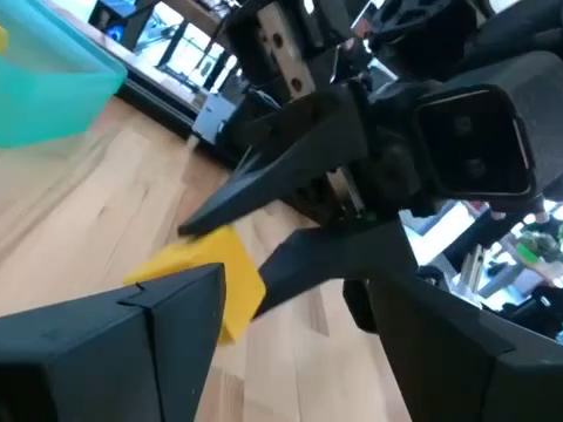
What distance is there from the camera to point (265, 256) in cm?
37.7

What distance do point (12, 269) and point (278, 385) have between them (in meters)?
0.18

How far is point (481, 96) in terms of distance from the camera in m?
0.14

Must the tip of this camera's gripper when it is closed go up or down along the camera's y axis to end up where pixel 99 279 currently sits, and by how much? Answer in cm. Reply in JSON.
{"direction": "down", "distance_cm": 2.2}

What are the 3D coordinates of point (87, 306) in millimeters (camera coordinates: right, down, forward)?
(-32, 16, 61)

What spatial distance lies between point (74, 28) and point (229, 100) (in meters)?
0.32

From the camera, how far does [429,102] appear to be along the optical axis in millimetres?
162

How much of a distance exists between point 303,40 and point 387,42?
0.380ft

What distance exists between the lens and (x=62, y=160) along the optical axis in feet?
0.94

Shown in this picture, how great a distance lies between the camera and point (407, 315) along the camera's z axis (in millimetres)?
84

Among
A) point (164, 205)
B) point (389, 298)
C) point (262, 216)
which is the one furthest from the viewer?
point (262, 216)

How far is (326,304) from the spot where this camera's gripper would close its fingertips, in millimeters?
284

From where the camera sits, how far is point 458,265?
1.916 feet

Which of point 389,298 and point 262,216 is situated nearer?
point 389,298

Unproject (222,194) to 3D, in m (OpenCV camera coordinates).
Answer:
(-0.022, -0.006, 0.141)

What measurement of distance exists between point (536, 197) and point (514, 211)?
12mm

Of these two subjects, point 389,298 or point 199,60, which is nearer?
point 389,298

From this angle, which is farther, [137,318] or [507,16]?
[507,16]

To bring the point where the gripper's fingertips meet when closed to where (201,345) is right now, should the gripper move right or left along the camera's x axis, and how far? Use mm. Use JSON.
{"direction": "left", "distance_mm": 21}

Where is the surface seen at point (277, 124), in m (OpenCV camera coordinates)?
(-0.002, -0.039, 0.174)

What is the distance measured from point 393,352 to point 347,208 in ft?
0.33

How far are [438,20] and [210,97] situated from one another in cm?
40.7

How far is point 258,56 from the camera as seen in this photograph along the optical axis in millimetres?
186

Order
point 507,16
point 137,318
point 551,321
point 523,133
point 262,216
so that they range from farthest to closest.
1. point 551,321
2. point 262,216
3. point 507,16
4. point 523,133
5. point 137,318

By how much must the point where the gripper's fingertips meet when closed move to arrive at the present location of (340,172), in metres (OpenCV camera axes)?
(0.024, -0.038, 0.070)

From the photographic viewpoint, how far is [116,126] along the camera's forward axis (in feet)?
1.25

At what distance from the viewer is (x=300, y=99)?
0.16 metres
